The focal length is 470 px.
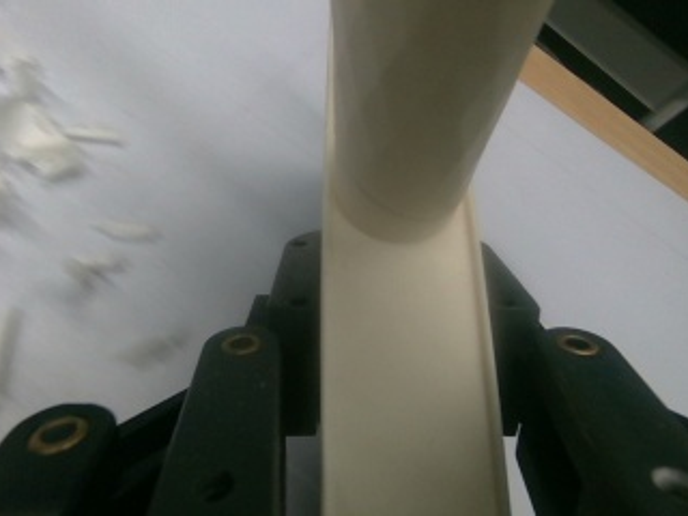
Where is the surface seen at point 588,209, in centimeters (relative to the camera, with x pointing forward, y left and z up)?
(24.7, -13.0, 2.6)

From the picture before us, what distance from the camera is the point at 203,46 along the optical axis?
0.639 feet

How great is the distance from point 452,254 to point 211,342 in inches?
1.80

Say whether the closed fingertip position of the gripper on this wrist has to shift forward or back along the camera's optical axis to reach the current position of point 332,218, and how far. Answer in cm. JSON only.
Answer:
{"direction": "back", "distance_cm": 2.0}

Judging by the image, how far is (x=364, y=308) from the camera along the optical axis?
0.266ft

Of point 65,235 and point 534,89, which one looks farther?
point 534,89

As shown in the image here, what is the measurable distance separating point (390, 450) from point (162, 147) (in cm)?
13.8

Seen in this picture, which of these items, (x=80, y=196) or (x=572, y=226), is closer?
(x=80, y=196)

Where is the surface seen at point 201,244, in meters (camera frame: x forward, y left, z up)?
(0.154, 0.047, 0.005)

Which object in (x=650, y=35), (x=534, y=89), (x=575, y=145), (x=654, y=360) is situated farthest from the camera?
(x=650, y=35)

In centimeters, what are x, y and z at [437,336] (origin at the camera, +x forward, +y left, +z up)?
(7.8, -1.6, -1.3)

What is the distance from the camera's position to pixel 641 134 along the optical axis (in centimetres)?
34.8

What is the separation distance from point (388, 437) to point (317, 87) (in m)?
0.176

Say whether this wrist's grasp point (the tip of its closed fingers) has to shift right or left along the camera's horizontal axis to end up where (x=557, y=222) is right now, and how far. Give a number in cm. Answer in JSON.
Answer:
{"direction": "right", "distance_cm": 9.8}

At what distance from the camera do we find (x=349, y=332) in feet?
0.258

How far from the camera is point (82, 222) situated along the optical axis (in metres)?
0.142

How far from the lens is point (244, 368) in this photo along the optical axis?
0.067 m

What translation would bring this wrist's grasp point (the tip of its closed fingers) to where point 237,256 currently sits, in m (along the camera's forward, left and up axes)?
(0.045, 0.045, 0.007)

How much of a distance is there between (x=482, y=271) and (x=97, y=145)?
0.444 feet

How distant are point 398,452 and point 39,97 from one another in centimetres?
16.3

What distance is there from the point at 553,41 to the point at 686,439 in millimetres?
1681

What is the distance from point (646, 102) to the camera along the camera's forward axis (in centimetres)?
136.8

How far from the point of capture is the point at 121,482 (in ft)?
0.199

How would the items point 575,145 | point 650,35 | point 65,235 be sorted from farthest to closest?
point 650,35, point 575,145, point 65,235

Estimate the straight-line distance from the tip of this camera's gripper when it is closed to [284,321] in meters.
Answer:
0.037

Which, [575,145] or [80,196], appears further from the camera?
[575,145]

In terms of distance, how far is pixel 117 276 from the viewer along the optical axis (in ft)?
0.456
